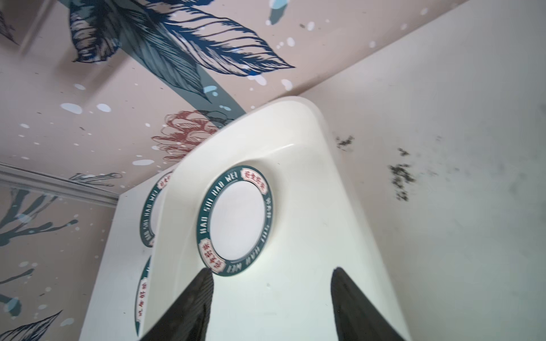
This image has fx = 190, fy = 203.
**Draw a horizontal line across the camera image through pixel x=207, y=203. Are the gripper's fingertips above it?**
No.

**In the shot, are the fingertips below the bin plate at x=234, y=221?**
Yes.

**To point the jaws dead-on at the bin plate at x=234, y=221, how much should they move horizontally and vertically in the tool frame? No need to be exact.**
Move the gripper 69 millimetres to the left and 148 millimetres down.

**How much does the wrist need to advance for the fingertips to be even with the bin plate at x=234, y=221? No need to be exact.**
Roughly 209 millimetres ahead of the tips.

